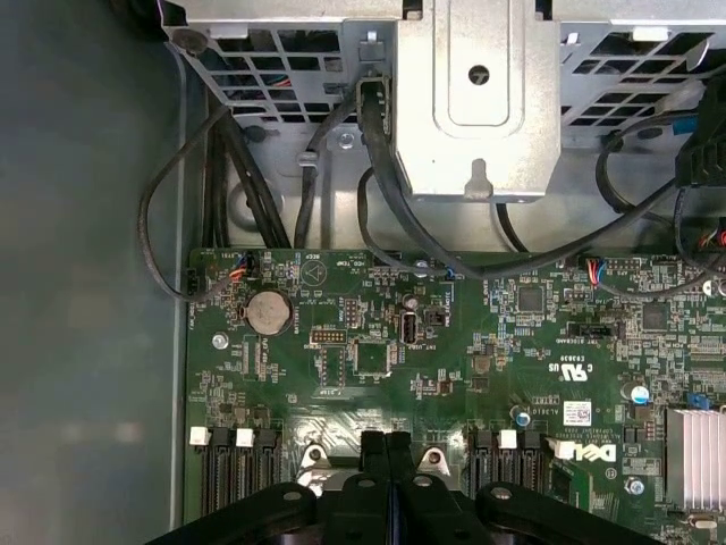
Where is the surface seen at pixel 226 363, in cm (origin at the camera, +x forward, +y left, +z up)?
(21.3, 6.4, -4.1)

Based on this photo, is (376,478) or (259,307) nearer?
(376,478)

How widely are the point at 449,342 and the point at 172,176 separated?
147 mm

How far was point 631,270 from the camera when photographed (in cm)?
21.0

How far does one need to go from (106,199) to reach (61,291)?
38 mm

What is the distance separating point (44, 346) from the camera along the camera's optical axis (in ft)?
0.401

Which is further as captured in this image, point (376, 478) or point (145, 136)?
point (145, 136)

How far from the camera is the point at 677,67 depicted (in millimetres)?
160

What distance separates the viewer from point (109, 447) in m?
0.156

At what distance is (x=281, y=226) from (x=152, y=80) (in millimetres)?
84

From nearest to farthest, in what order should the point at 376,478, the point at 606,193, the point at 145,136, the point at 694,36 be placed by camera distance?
the point at 376,478, the point at 694,36, the point at 145,136, the point at 606,193

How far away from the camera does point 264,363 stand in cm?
21.3

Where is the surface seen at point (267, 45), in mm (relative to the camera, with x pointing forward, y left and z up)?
(152, 32, 79)

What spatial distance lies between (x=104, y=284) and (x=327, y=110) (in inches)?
4.70

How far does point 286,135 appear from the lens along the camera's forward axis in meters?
0.234

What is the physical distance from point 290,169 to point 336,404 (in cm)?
12.0

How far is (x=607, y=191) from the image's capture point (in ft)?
0.651

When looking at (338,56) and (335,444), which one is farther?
(335,444)

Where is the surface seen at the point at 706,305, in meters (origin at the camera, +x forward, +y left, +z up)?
(0.208, -0.162, -0.013)

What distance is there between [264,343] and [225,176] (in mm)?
89

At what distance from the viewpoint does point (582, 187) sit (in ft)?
0.737

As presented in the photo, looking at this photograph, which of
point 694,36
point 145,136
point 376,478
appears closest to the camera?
point 376,478

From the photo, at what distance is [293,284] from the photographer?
8.41 inches
